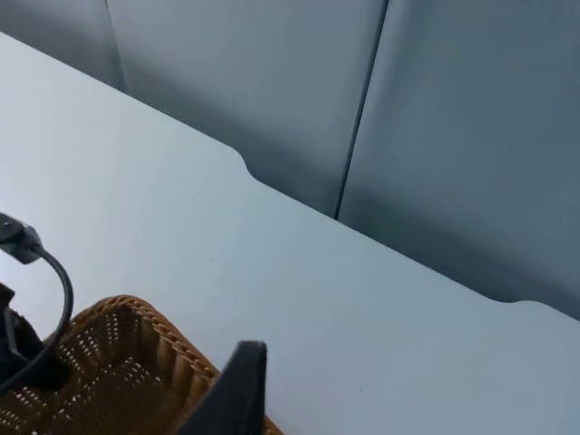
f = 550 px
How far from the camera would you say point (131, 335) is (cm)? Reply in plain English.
The camera sees point (131, 335) at a depth of 55.2 centimeters.

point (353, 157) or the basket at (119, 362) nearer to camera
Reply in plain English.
Comparing point (353, 157) with the basket at (119, 362), the nearer to the camera is the basket at (119, 362).

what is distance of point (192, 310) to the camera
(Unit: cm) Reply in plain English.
The camera is separated from point (192, 310) by 60.9 centimeters.

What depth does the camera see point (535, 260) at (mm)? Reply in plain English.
Seen from the camera, point (535, 260) lies at a depth of 644 millimeters.

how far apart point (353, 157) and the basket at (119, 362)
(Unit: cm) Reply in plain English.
Between point (353, 157) and the basket at (119, 362), the distance is 36.4 centimeters.

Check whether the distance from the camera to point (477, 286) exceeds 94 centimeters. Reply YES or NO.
NO

